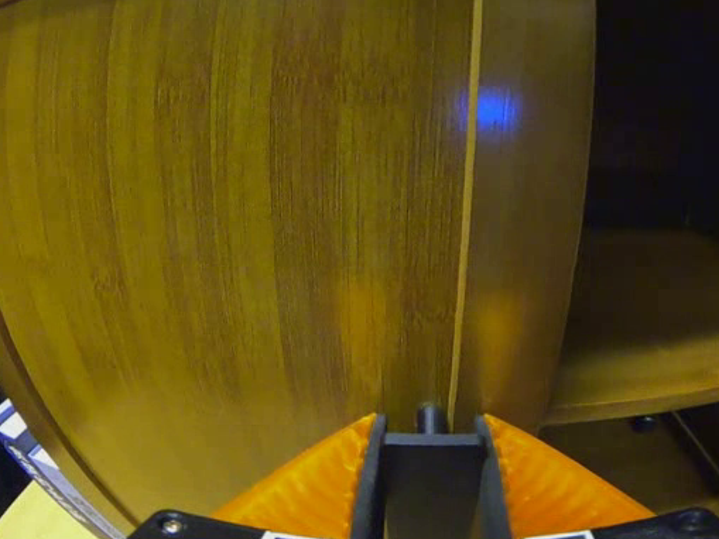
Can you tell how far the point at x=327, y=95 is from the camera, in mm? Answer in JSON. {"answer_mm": 107}
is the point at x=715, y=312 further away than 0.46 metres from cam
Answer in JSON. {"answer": false}
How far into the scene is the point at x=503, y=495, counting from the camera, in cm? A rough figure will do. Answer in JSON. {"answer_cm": 9}
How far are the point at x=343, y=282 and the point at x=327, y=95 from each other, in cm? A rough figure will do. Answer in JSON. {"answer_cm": 6}
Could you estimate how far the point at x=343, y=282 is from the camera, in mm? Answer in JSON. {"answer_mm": 130}
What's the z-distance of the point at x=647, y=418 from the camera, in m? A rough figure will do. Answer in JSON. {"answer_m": 0.41}
